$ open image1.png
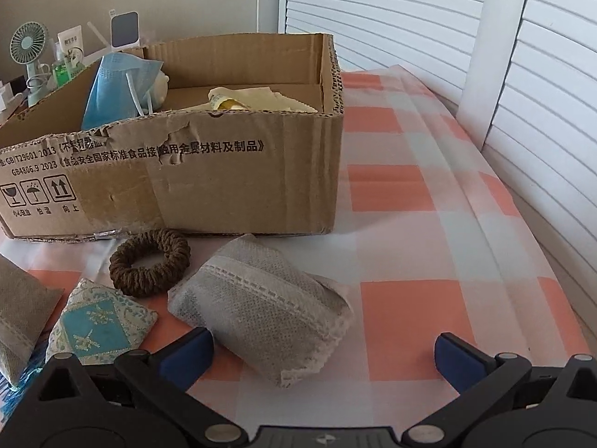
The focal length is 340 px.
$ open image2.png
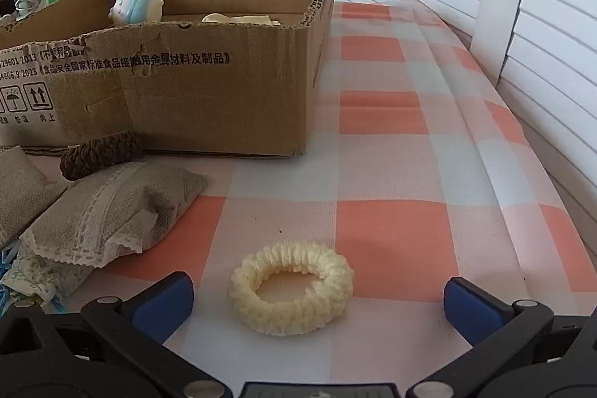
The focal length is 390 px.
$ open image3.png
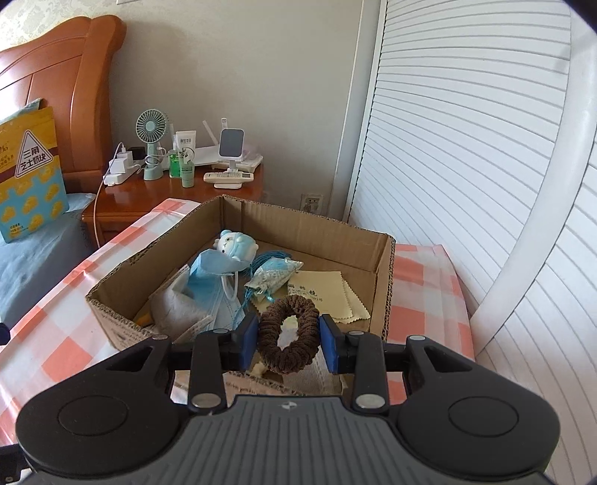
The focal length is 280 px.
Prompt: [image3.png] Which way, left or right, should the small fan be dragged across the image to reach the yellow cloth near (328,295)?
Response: right

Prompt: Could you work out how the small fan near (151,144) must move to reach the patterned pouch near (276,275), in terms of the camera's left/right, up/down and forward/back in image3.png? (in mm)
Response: right 390 millimetres, down 348 millimetres, back 395 millimetres

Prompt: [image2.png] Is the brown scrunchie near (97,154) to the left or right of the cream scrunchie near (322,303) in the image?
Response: left

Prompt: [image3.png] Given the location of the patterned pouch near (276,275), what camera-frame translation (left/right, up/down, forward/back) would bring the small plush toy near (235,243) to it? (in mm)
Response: right 49 millimetres, down 36 millimetres, back 18 millimetres

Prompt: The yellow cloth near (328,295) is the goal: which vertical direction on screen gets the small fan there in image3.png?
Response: down

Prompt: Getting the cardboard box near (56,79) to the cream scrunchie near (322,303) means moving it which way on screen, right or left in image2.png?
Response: right

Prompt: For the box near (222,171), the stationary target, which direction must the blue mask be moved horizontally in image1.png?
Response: right

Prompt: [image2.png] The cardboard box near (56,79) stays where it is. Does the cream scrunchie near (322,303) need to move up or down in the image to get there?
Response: up

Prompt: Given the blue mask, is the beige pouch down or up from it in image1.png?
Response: down

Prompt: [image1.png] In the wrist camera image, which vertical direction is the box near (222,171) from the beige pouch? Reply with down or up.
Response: up

